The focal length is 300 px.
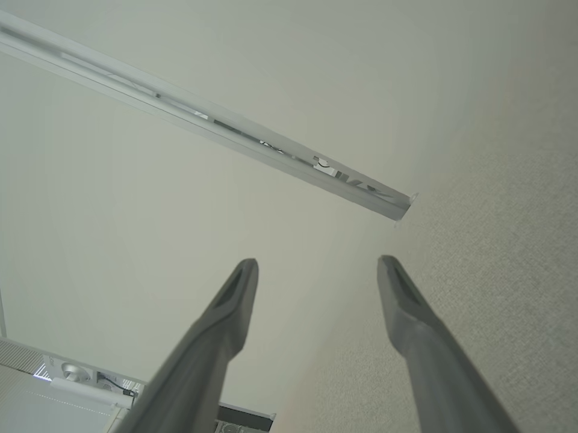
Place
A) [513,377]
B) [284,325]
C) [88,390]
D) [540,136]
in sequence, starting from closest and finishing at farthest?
[513,377] < [540,136] < [284,325] < [88,390]

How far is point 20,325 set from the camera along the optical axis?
3.238ft

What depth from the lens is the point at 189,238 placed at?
31.98 inches

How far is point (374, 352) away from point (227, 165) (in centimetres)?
54.3

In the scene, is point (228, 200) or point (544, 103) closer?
point (544, 103)

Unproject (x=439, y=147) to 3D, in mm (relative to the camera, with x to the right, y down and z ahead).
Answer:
(337, -156, 649)

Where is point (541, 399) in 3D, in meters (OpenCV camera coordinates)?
(0.145, 0.105, 0.146)

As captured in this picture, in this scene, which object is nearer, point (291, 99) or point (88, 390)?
point (291, 99)

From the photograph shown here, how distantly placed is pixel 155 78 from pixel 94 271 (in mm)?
565

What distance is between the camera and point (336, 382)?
1.320ft

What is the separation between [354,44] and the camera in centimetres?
59.9

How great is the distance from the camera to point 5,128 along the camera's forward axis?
2.382ft

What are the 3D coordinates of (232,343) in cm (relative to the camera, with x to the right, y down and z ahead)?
(-1.6, 3.6, 8.3)

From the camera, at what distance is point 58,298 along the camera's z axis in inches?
36.44

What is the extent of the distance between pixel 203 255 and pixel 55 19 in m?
0.587

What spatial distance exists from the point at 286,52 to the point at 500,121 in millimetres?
455

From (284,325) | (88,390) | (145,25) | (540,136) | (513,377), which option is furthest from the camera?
(88,390)

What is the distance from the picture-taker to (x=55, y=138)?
0.727m

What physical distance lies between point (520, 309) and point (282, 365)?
0.953 meters

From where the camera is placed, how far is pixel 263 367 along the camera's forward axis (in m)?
1.005

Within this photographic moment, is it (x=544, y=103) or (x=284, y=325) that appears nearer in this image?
(x=544, y=103)

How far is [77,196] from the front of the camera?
0.783 metres

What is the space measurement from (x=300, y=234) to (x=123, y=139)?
0.468m
